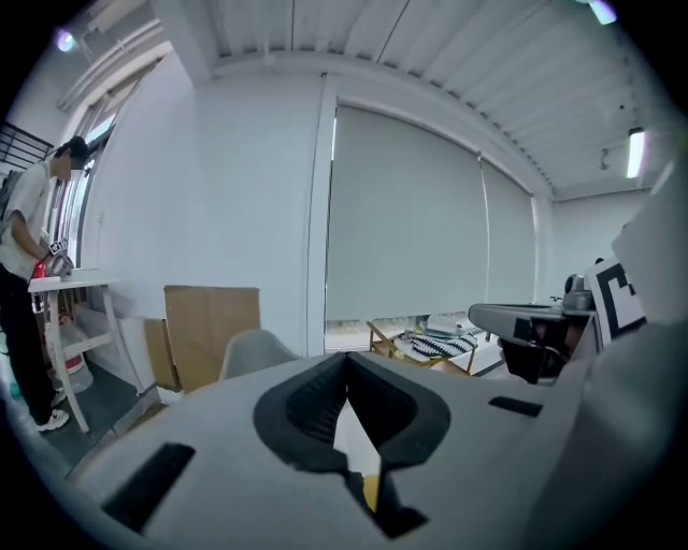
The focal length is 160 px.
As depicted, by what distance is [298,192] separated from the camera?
0.852 meters

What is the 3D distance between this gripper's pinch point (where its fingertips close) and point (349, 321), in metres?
1.160

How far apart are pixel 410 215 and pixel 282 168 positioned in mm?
975

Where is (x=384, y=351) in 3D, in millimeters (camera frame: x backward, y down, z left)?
(-848, 435, -231)

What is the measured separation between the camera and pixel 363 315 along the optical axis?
1.171 metres

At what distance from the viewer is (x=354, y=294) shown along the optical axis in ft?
3.754

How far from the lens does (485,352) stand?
1212 mm

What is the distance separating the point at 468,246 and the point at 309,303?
1543 millimetres

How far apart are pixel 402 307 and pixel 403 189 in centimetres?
94.9

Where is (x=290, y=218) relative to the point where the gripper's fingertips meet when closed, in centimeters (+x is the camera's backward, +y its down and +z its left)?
(-74.4, -36.8, 30.0)

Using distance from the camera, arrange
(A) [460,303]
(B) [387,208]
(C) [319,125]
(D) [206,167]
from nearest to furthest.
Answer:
(D) [206,167]
(C) [319,125]
(B) [387,208]
(A) [460,303]

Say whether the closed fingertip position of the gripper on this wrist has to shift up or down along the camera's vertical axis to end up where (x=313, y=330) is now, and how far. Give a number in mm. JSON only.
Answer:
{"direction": "down", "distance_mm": 264}

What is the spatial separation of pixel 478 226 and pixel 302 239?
1.739 metres

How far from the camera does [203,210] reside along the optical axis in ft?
2.407

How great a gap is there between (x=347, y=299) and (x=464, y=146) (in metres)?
2.082

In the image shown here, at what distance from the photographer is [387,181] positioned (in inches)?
44.71

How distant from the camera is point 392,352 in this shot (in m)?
0.663

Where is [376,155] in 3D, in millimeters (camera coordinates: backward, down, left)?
(-1103, -952, -266)

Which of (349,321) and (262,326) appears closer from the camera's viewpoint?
(262,326)

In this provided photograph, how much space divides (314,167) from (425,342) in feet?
3.924

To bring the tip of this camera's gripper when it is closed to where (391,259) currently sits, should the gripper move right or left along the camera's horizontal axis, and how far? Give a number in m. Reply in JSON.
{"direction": "right", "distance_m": 0.356}

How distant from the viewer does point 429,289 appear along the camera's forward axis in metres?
1.272

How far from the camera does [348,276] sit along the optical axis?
44.36 inches

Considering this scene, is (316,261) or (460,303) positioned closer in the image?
(316,261)

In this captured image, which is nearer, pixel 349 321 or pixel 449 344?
pixel 449 344

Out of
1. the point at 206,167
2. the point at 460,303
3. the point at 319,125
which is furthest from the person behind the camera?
the point at 460,303

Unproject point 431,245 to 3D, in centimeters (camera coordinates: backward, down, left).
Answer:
(-124.8, -24.6, -74.0)
